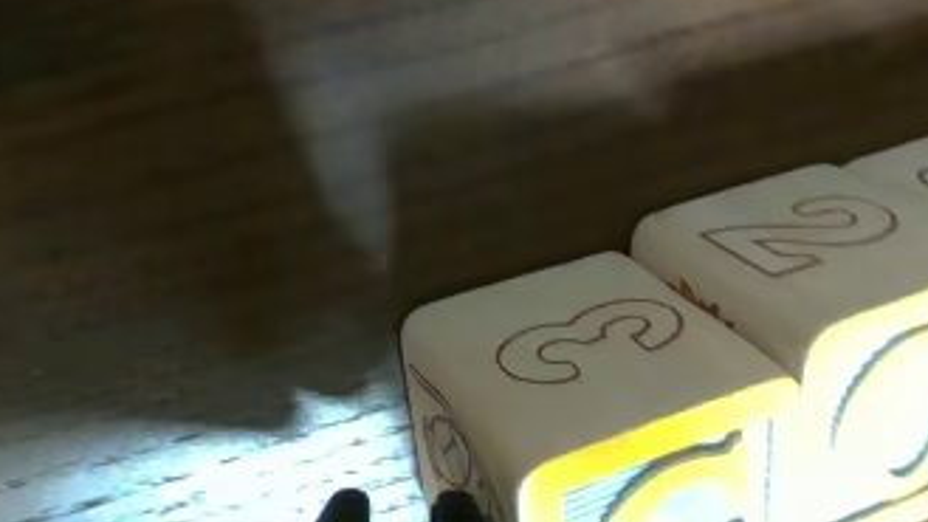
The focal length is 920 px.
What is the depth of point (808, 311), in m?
0.088
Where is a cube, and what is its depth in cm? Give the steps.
Pixel: (602, 410)
Endpoints: (481, 503), (791, 406)
Size in the image = √((791 − 481)² + (503 − 406)²) = 325 px
Real size ≈ 3.0 cm
Depth = focal length × real size ÷ size in the image = 920 × 3.0 ÷ 325 = 8.5 cm
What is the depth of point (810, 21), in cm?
10.9
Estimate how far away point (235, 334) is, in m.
0.099
